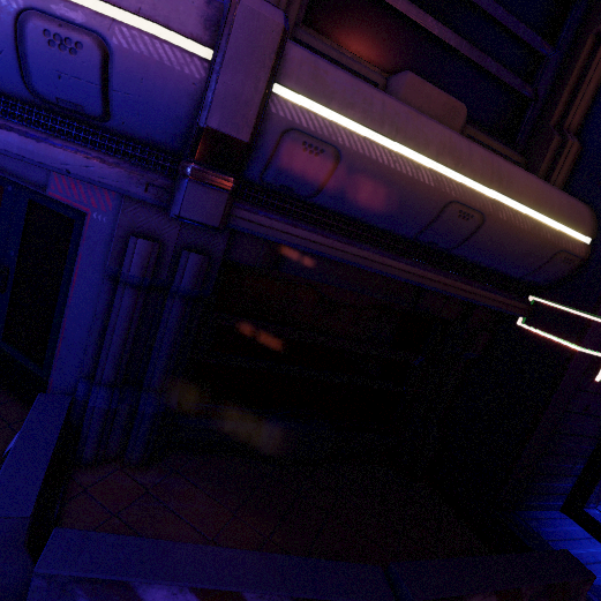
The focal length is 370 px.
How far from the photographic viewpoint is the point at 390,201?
3.73m

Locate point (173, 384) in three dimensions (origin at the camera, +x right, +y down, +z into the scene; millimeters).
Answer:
(-1544, 1006, 4411)

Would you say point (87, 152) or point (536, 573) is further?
point (536, 573)

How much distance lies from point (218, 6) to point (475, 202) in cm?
304

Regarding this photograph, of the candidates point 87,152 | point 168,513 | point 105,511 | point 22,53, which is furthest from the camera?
point 168,513

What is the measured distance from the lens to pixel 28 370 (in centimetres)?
451

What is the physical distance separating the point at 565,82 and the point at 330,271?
4118 mm

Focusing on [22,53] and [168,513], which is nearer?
[22,53]

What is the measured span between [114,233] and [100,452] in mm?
2458

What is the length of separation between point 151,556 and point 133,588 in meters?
0.19

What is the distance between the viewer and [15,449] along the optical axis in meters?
2.85

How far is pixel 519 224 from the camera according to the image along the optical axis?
14.2 ft

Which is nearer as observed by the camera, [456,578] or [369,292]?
[456,578]

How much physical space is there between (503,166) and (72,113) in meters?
4.28

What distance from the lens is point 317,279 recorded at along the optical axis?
4.88 metres

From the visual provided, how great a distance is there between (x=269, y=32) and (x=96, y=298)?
3.02m

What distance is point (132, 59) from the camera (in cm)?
252

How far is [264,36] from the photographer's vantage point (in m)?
2.66

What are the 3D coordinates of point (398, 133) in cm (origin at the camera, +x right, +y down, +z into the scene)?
(91, -157, 347)

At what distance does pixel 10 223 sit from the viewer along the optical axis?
175 inches

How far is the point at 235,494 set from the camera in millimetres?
4451

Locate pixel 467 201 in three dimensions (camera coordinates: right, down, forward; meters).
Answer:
(1.75, -1.06, 3.96)

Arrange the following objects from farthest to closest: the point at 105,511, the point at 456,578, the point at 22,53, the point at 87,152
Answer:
the point at 105,511 → the point at 456,578 → the point at 87,152 → the point at 22,53
